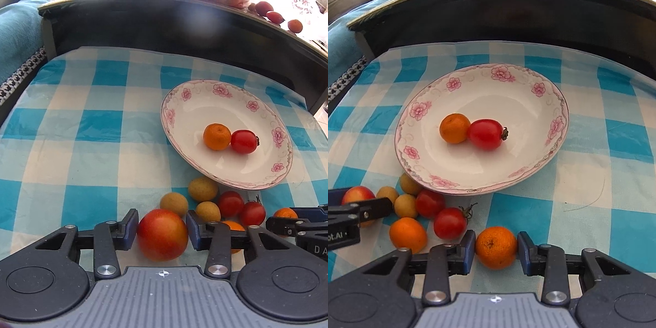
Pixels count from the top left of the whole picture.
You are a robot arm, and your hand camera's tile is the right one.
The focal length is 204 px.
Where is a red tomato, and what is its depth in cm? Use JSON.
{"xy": [486, 134], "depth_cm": 18.8}
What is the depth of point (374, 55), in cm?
29.7
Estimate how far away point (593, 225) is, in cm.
16.5
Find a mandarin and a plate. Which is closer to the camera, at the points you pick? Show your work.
Mandarin: at (496, 247), depth ≈ 12.9 cm
Plate: at (551, 87), depth ≈ 20.0 cm
Compare the depths: 12.9 < 20.0
Answer: mandarin
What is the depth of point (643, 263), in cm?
13.9
